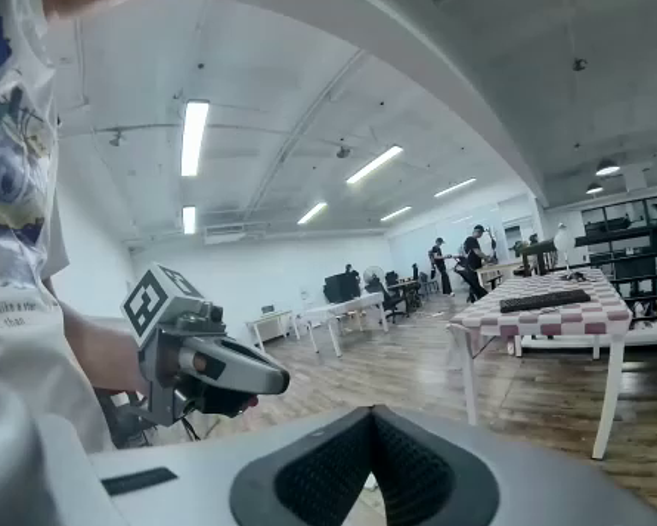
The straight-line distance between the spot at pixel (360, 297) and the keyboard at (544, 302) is 3.00 metres.
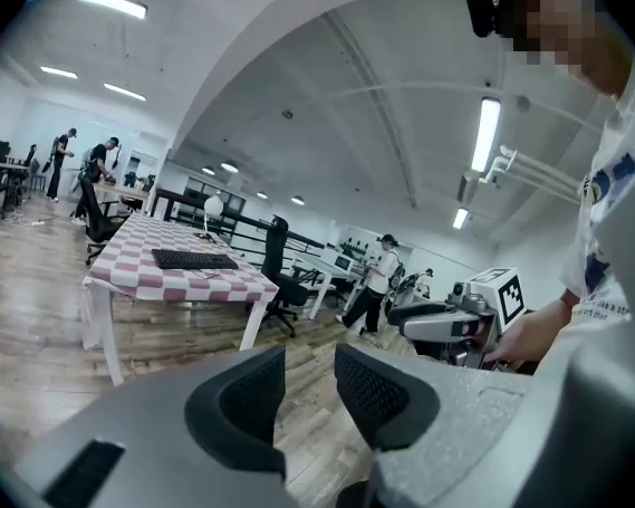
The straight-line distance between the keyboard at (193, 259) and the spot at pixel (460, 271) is 5.33 metres.
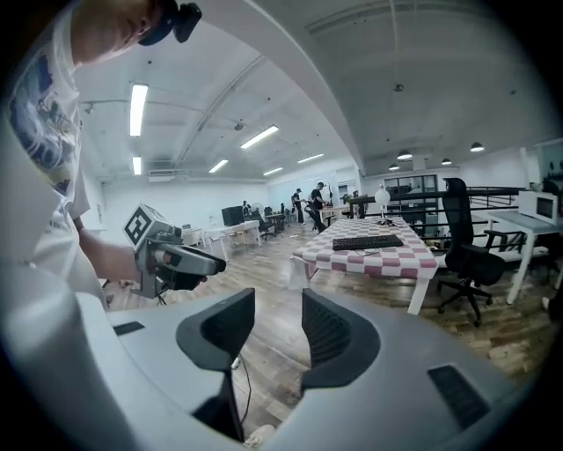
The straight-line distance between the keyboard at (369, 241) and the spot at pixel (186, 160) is 5.81 metres.
